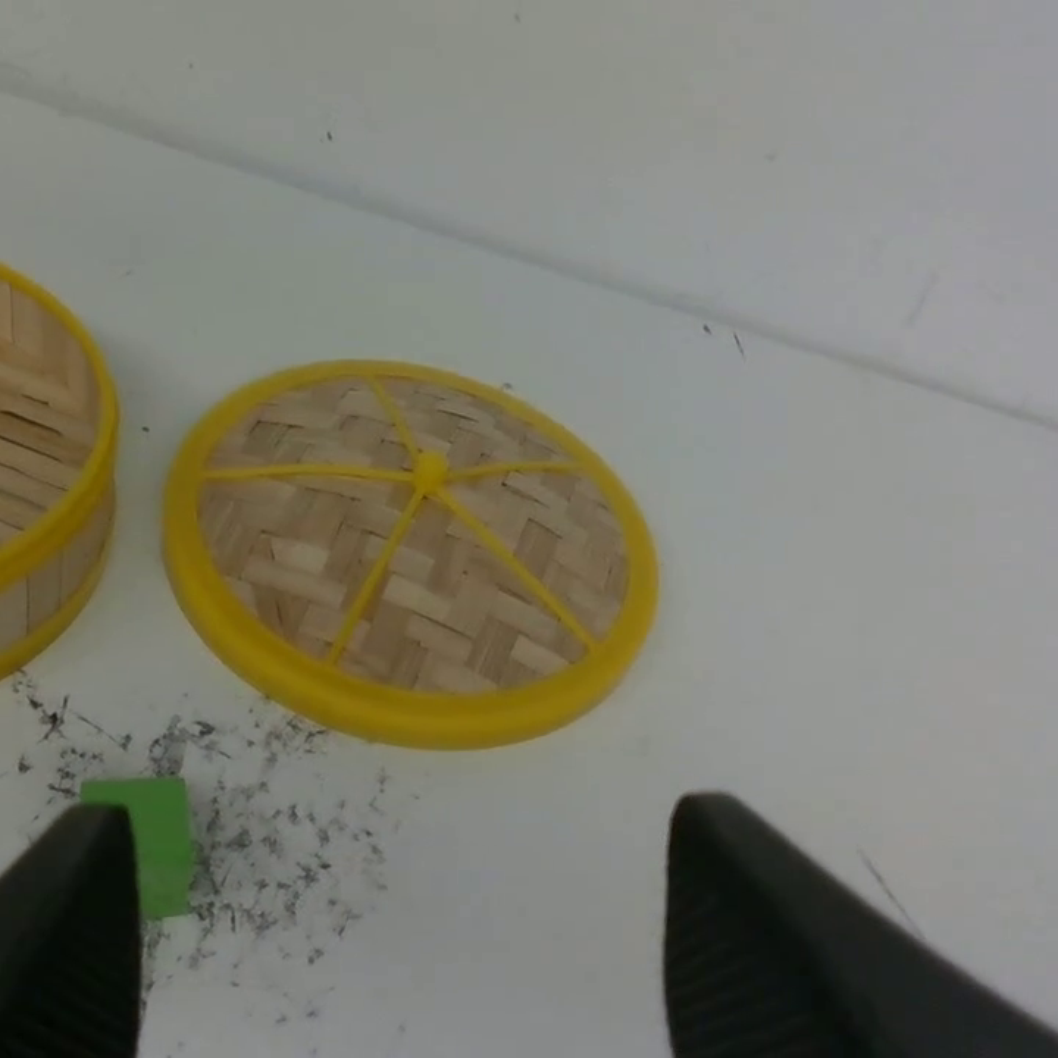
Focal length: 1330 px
If this image were rotated a full 360 degrees, on which side of the green cube near <157, 798> would the lid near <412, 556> be, left or right?
Right
From the camera, which is not to the left of the other, the lid or the green cube near <157, 798>?
The lid
If this image were a map with north pointing down, which of the green cube near <157, 798> or the lid would lie further north?
The green cube
